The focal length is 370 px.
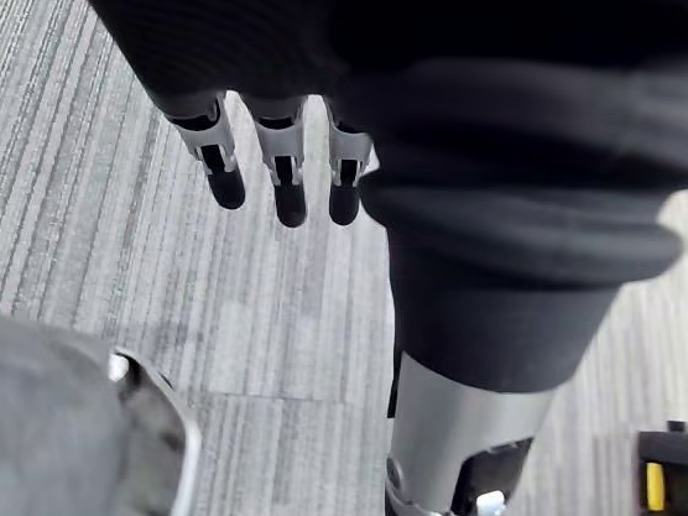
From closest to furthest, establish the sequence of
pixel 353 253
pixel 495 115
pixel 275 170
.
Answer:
pixel 495 115 → pixel 275 170 → pixel 353 253

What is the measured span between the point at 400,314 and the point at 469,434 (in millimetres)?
25

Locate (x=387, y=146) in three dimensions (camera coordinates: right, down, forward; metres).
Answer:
(0.007, -0.017, 0.059)

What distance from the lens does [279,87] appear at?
7.3 centimetres

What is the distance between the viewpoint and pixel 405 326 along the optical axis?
0.068 meters

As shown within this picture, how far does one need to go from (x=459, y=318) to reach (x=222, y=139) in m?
0.110

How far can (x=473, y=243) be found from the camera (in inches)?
2.10

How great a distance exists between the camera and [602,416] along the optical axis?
3.005 feet

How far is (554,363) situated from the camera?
60mm

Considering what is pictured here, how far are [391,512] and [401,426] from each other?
0.084ft

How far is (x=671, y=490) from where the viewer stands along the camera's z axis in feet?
3.039

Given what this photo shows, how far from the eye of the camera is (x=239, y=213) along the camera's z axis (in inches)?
18.31

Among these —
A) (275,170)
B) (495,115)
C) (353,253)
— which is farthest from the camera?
(353,253)

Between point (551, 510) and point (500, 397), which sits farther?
point (551, 510)

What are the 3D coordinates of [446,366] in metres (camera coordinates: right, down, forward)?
(0.018, 0.019, 0.063)

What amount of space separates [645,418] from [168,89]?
1.508 m

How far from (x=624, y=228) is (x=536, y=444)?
864mm

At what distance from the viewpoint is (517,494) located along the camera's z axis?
0.682 metres

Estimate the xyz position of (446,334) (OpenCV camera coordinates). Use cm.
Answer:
(1.7, 1.3, 6.1)

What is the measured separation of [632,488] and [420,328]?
1.360 m

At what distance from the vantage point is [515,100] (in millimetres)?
46

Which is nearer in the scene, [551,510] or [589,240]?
[589,240]

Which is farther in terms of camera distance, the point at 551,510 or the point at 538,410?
the point at 551,510
